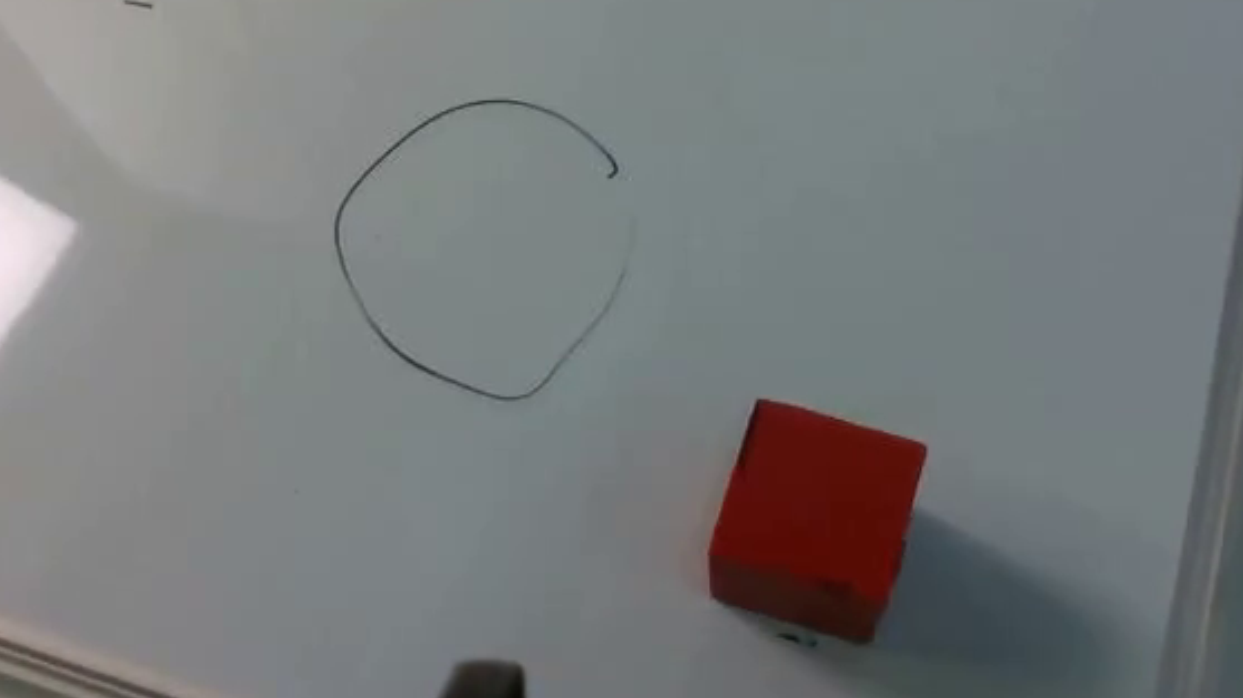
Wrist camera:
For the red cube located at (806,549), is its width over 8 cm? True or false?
false
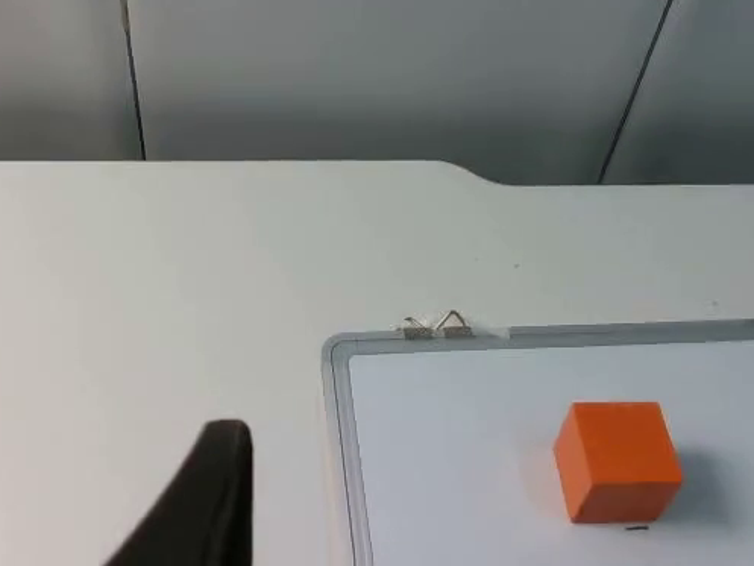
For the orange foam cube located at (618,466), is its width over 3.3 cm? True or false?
true
